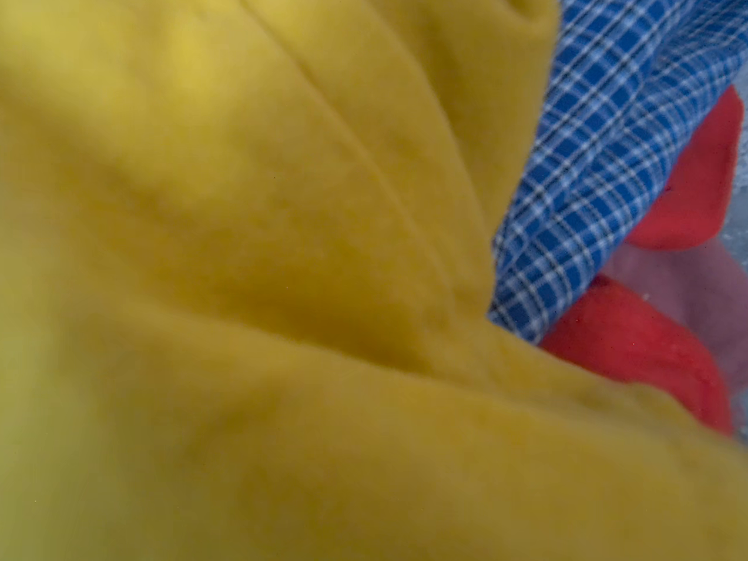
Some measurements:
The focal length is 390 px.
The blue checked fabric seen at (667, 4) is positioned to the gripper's right.
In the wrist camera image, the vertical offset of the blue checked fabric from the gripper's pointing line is 9.9 cm up.
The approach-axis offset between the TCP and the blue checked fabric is 3.8 cm.
